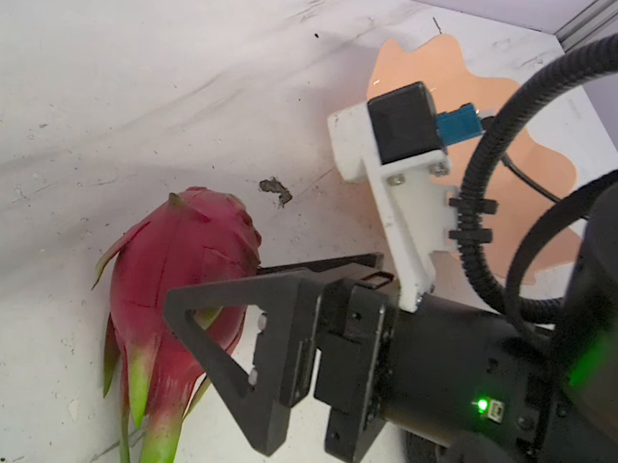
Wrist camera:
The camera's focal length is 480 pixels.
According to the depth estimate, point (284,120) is 45.7 centimetres from the camera.
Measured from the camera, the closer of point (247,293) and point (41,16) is point (247,293).
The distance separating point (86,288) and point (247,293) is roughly 16.0 centimetres.
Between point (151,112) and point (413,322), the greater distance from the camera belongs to point (151,112).
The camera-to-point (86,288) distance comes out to 30.5 centimetres.
